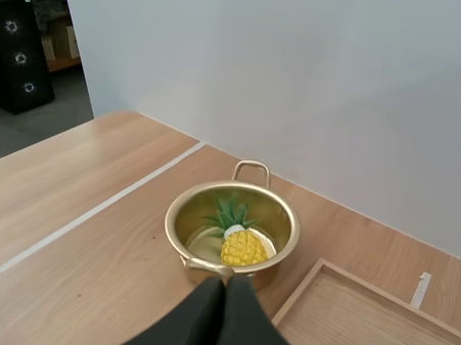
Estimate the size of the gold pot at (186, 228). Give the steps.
Physical span ≈ 15.7 cm
Edges: (208, 183), (264, 284)
Span in pixels = √((264 - 208)² + (284 - 183)²) = 115 px
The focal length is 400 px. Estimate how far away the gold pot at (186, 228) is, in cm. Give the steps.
Distance = focal length × physical span / span in pixels = 400 × 15.7 / 115 = 54.6 cm
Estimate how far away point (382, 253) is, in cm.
57.3
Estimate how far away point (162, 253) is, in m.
0.528
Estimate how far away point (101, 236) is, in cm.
54.2
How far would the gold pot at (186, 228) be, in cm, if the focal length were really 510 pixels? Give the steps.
Distance = focal length × physical span / span in pixels = 510 × 15.7 / 115 = 69.6 cm
